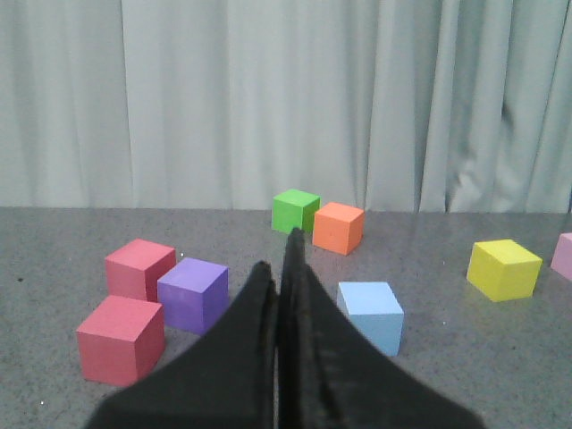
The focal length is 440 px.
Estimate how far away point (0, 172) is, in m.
0.807
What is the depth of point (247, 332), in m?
0.082
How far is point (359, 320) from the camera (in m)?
0.466
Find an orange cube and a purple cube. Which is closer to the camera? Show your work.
Orange cube: at (338, 222), depth ≈ 67.9 cm
Purple cube: at (193, 290), depth ≈ 48.9 cm
Comparison: 48.9 < 67.9
Closer: purple cube
